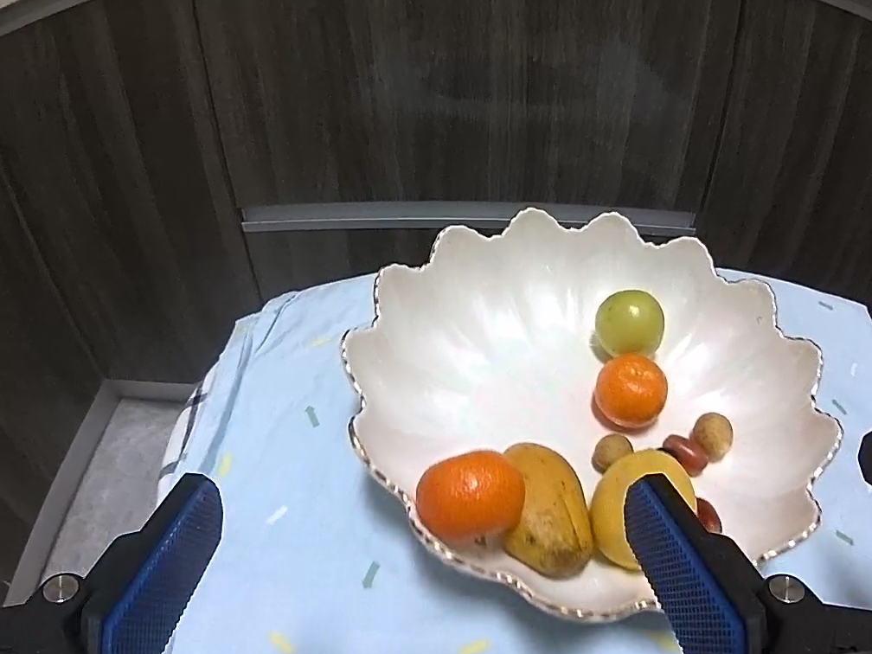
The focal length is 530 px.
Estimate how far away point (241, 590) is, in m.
0.24
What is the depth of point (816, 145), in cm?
50.6
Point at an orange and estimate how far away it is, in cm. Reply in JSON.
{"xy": [471, 495], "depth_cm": 21.0}
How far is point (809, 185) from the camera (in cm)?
54.5
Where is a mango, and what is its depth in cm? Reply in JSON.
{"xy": [545, 510], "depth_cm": 23.2}
